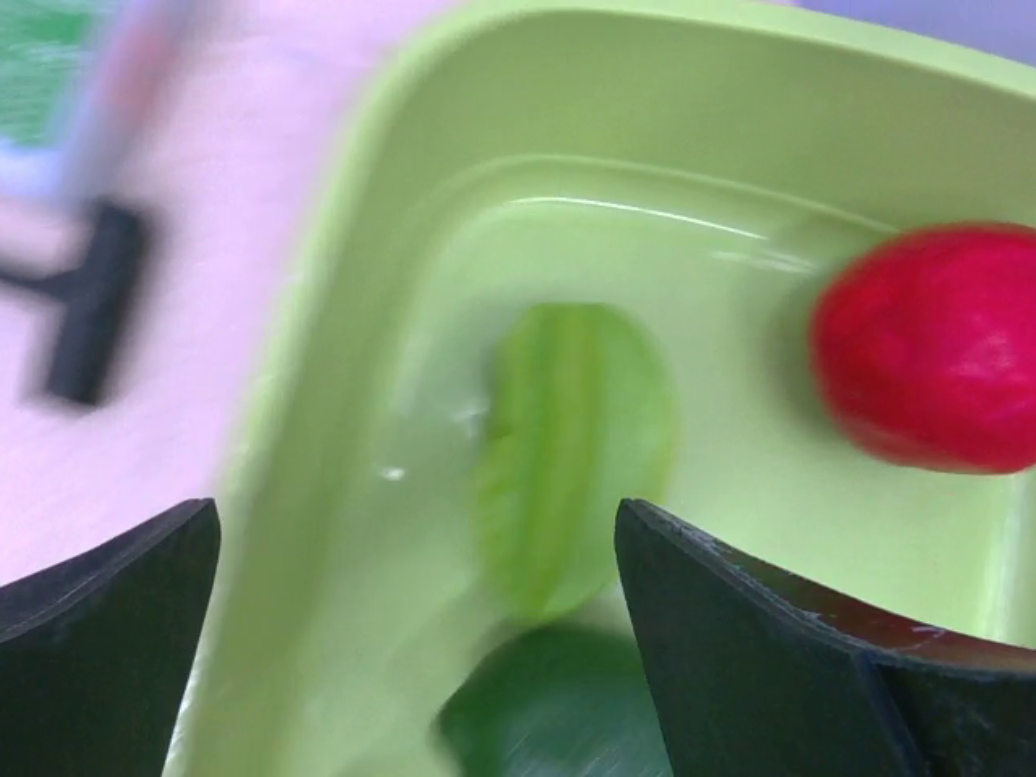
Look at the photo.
<question>The light-green ridged fruit near (575,445) width?</question>
<answer>~5.4 cm</answer>
<question>Q: distance between the red fruit near (955,348) and the light-green ridged fruit near (575,445)?</question>
<answer>~10.1 cm</answer>
<question>What is the length of the light-green ridged fruit near (575,445) at its widest or tallest, whichever is longer?</question>
<answer>~9.5 cm</answer>
